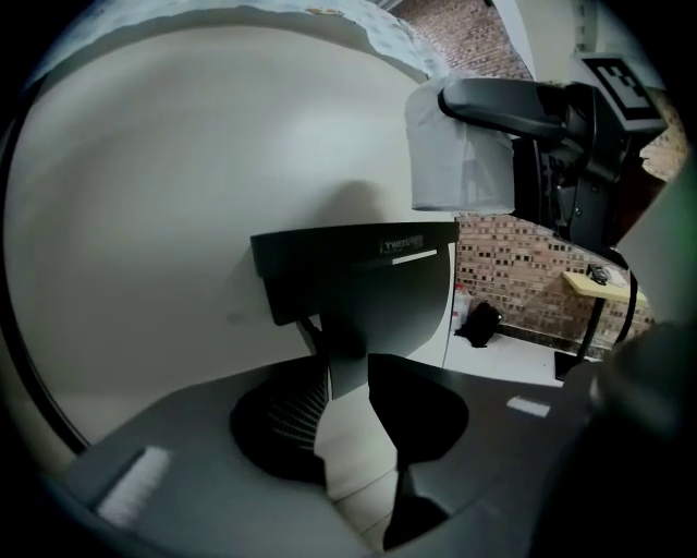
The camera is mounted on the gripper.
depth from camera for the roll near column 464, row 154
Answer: 78 mm
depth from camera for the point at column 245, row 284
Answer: 142 mm
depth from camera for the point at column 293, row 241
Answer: 68 mm
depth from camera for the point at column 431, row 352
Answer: 368 mm
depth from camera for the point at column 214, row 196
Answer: 116 mm
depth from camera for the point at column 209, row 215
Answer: 117 mm
